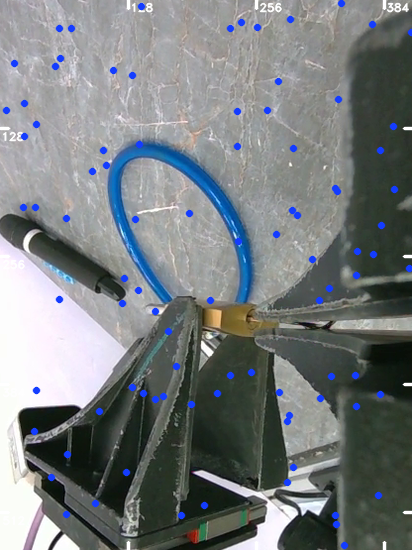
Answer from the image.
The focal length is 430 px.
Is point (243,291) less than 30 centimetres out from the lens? No
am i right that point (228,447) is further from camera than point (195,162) No
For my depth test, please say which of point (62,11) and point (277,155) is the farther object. point (62,11)
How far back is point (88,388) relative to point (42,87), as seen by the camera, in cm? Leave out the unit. 31.6
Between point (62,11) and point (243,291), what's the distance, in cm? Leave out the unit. 27.2
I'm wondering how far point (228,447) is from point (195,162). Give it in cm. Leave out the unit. 24.6
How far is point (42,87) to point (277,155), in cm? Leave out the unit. 26.8
